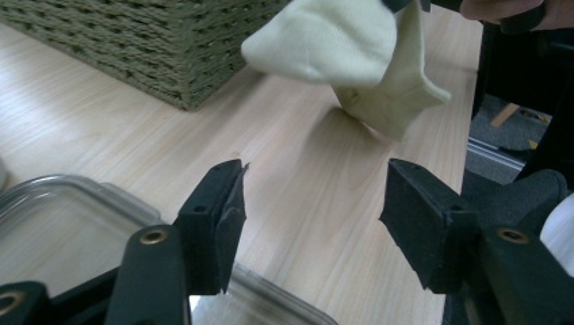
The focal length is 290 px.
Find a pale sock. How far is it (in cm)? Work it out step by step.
Location: (325, 42)
Edges: (243, 43), (394, 43)
Size in the image = 394 - 243 = 151 px
True size: about 6.8 cm
Distance from the camera = focal length * true size / size in the image = 290 * 6.8 / 151 = 13.1 cm
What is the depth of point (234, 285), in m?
0.149
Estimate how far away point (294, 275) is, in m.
0.157
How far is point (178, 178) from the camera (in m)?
0.184
